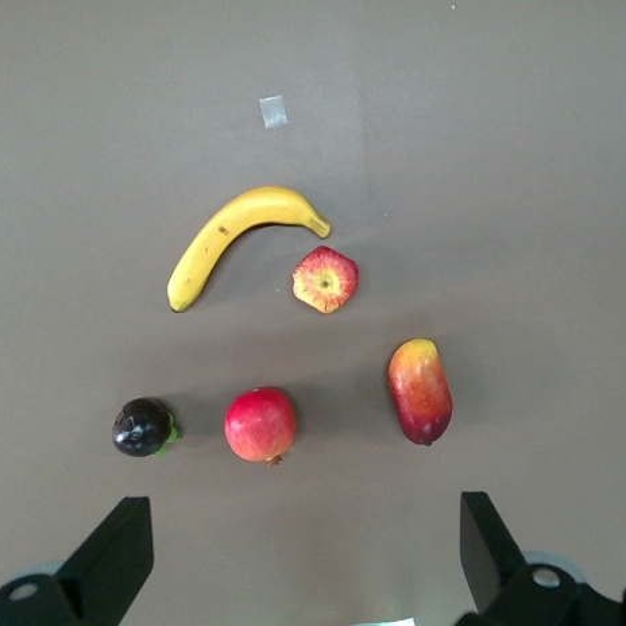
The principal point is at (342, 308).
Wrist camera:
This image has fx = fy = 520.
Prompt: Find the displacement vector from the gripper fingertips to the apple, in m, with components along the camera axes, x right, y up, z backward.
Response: (-0.007, 0.090, -0.362)

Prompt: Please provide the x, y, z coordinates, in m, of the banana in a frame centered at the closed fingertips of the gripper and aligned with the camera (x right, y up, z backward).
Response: (-0.115, 0.141, -0.370)

